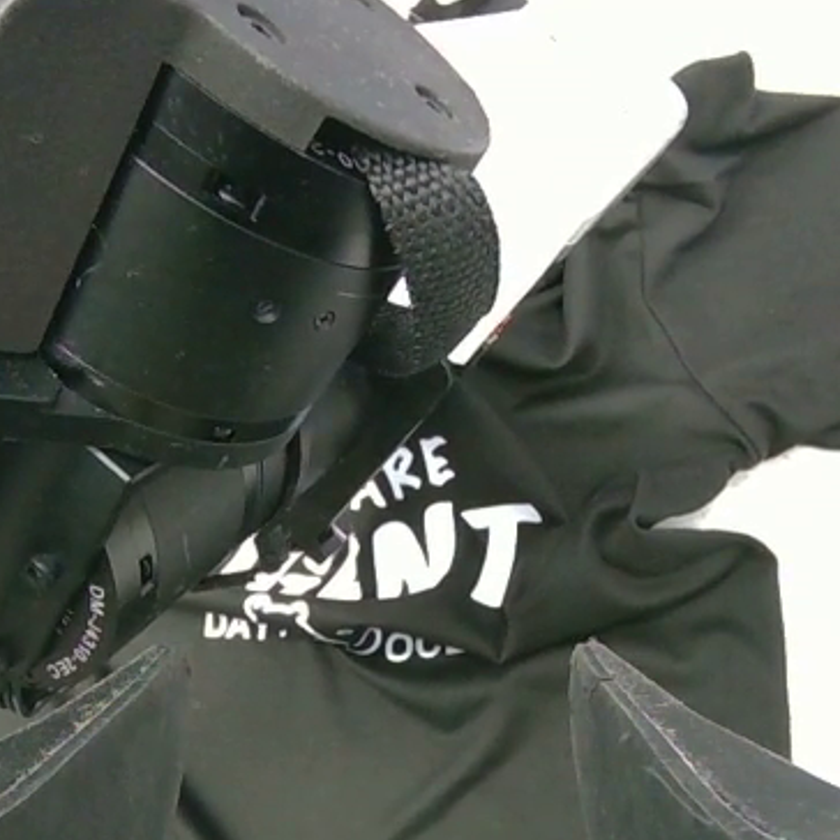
L/R of the fabric @ (x=834, y=273) w.r.t. gripper: Right.
fingers to the fabric @ (x=834, y=273) forward along the gripper's axis: 218 millimeters.
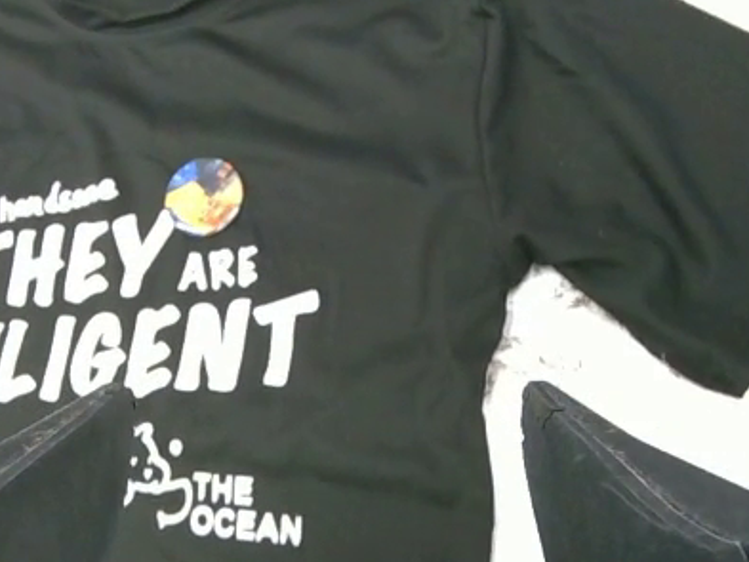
L/R of the fabric @ (x=418, y=107) w.r.t. gripper: Right.
fingers to the fabric @ (x=418, y=107) forward along the gripper's axis: 241 millimeters.
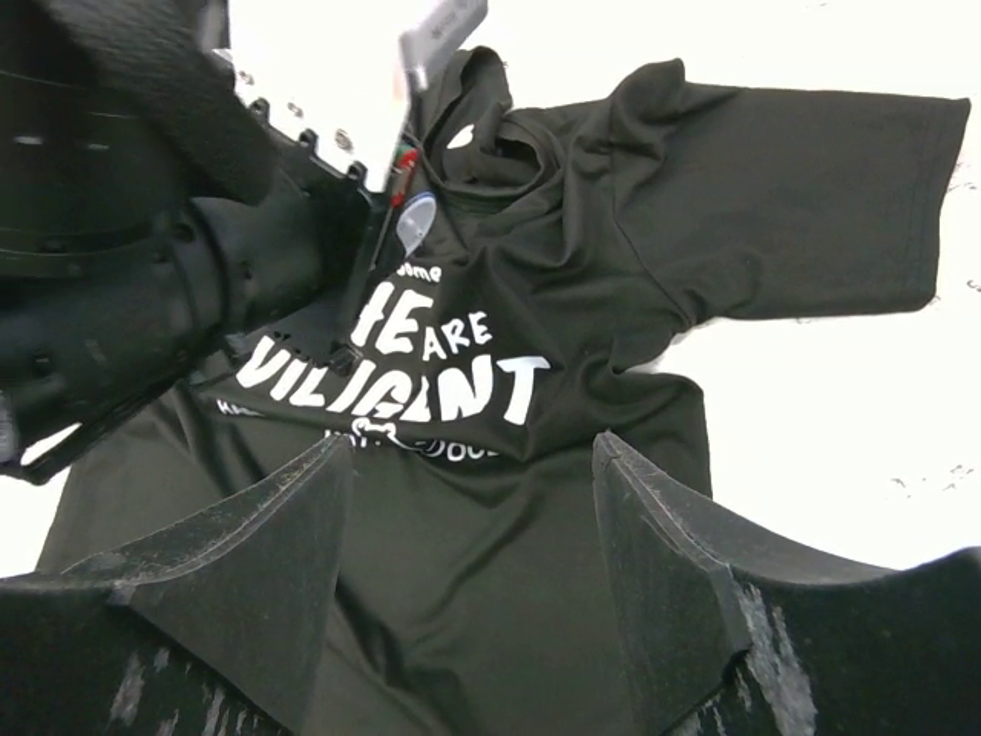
L/R of the fabric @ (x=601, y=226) w.r.t. gripper: Right.
fingers to the fabric forward along the gripper's axis: 222 millimeters.
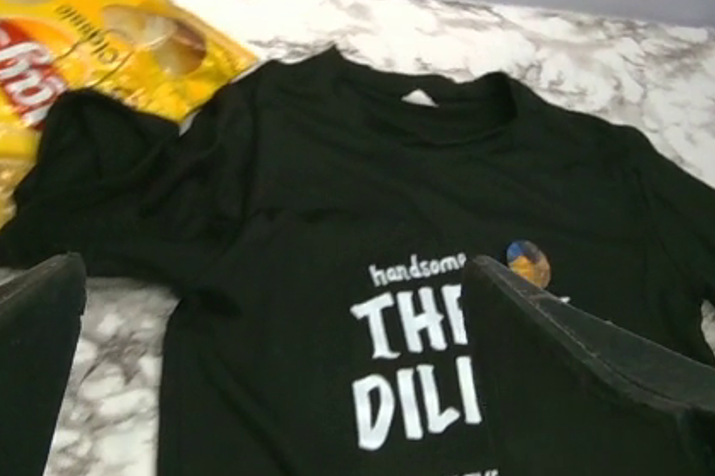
L/R of the clothing @ (x=316, y=214) w.r.t. gripper: Right.
fingers to the clothing @ (x=316, y=214) forward along the gripper's axis: 225 millimeters.
